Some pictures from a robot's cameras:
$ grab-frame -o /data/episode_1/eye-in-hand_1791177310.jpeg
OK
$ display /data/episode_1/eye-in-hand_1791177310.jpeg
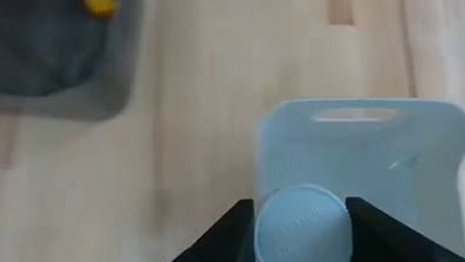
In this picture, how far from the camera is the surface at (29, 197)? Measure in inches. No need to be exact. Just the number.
11
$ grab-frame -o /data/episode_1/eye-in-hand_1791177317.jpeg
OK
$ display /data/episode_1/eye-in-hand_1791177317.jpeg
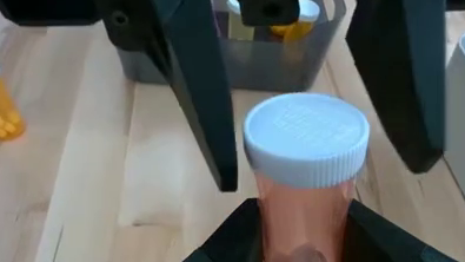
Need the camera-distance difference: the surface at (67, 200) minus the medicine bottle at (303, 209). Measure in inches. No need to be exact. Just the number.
7
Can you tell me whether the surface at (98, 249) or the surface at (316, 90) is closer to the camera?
surface at (98, 249)
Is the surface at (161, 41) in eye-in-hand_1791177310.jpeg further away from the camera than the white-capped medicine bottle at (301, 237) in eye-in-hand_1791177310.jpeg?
yes
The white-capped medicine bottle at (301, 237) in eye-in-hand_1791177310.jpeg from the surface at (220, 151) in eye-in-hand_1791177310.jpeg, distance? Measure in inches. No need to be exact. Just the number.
8
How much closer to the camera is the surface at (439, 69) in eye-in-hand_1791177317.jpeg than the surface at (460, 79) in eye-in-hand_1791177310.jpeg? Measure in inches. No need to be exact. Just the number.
9
